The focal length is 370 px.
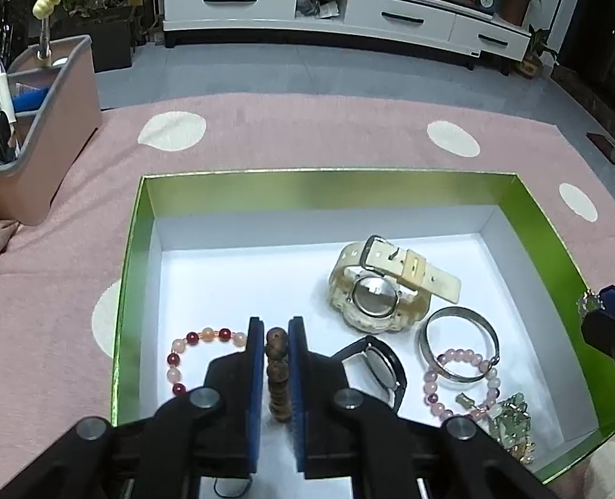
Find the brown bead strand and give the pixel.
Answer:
(278, 374)

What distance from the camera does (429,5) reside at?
146.0cm

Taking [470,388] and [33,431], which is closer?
[33,431]

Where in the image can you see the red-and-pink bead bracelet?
(177, 356)

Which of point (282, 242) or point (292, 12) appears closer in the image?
point (282, 242)

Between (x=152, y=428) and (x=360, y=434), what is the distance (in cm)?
4.5

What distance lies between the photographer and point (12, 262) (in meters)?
0.219

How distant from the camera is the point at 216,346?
0.215 metres

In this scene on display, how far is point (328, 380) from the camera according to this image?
9.0 cm

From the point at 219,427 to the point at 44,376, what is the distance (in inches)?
7.24

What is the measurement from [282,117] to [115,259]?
0.232 m

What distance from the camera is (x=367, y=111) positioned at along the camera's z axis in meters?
0.410

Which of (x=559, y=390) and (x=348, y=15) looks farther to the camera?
(x=348, y=15)

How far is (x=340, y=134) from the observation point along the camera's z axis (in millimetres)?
375

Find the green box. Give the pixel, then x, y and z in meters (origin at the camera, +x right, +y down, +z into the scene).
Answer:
[334, 182], at (0.017, -0.042, 0.228)

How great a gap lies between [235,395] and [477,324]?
8.79 inches

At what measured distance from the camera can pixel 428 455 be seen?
0.070 m

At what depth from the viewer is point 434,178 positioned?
0.794 ft

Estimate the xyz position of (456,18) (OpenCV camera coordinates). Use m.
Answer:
(0.816, -1.187, 1.527)

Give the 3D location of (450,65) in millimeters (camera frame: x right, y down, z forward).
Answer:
(832, -1021, 1775)
